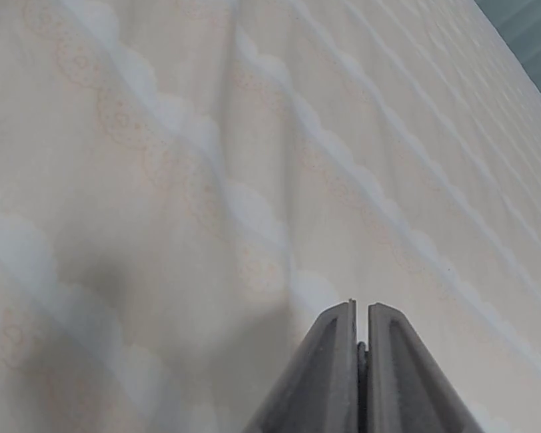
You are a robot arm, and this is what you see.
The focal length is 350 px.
From where the picture was taken, the spot at pixel (246, 28) is about 188mm away.
From the viewpoint of this photo, the spot at pixel (426, 156) is 252mm away.
Measured from the camera, the spot at pixel (335, 73) is 222mm away.
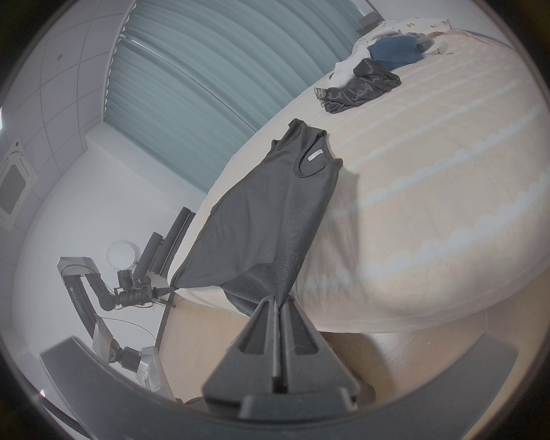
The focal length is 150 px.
From where the picture was taken, the spot at pixel (328, 110) is about 352mm away.
From the viewpoint of this photo, the spot at pixel (322, 304) is 147mm away.
Measured from the camera, the spot at pixel (395, 178) is 139mm away.
